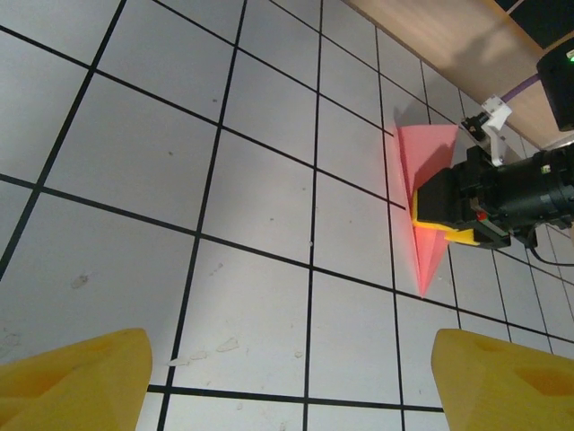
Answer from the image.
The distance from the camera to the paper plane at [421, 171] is 40 cm.
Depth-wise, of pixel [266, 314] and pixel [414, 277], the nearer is pixel [266, 314].
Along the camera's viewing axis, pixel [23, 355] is 18 cm out.
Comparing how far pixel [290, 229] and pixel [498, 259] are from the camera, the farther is pixel [498, 259].
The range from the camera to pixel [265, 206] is 29 cm.
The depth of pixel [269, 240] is 28 cm.
